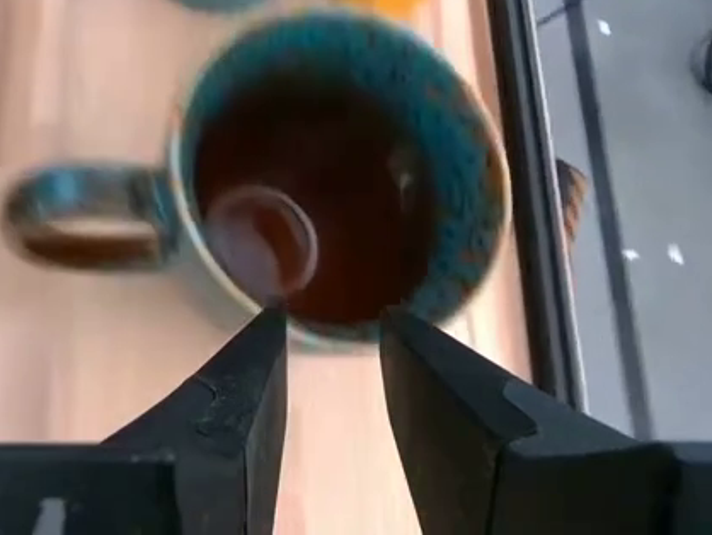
How much more must the gripper move forward for its fingers to be level with the dark brown mug near (333, 178)?
A. 115 millimetres B. 193 millimetres
A.
